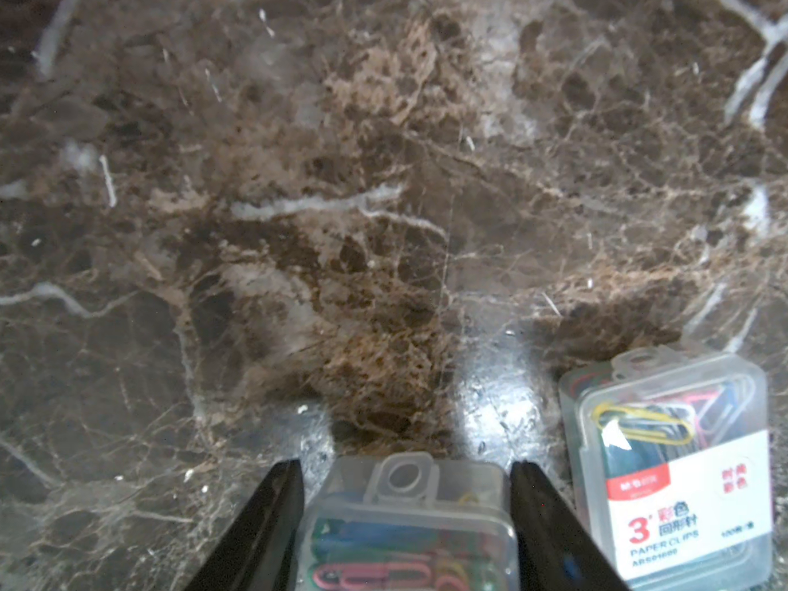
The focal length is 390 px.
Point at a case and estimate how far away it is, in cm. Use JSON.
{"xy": [406, 533], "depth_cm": 8.4}
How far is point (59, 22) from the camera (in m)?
0.095
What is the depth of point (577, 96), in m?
0.110
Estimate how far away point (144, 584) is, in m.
0.124
